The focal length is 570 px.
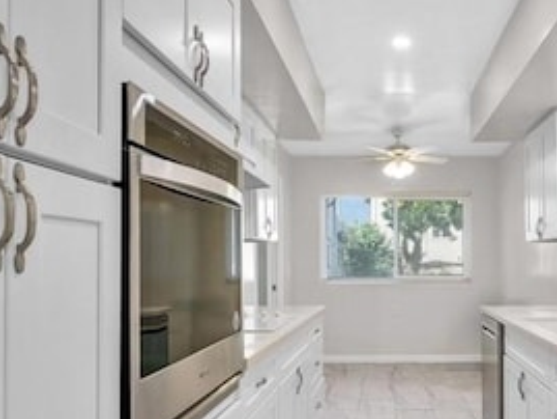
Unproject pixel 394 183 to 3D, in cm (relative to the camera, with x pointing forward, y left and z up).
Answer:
(708, -149, 32)

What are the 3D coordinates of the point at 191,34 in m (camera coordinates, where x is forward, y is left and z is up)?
(1.65, 0.21, 0.46)

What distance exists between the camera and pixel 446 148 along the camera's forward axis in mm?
6600

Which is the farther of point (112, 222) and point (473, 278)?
point (473, 278)

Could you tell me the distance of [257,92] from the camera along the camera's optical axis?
3744 millimetres

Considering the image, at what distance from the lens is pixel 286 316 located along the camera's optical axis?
12.8 feet

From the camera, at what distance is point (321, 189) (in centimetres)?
727

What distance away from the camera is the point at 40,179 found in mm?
935

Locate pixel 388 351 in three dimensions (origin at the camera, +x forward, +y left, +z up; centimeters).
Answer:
(693, -139, -178)

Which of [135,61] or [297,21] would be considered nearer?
[135,61]

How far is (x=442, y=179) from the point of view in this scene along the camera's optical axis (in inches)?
275

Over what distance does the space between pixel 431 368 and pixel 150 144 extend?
19.5ft

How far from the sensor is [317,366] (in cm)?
397

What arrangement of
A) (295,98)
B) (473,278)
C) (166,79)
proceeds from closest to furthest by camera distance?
(166,79)
(295,98)
(473,278)

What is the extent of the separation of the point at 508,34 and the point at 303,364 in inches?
89.4

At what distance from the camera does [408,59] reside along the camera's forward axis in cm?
385

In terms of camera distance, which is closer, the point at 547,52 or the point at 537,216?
the point at 547,52

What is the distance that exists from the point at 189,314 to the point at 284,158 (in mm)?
5563

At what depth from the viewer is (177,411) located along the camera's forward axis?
53.9 inches

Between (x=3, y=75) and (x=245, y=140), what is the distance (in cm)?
266

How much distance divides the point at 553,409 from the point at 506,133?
3.00m

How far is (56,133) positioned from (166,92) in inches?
20.6

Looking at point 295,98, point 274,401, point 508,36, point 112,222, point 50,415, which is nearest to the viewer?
point 50,415
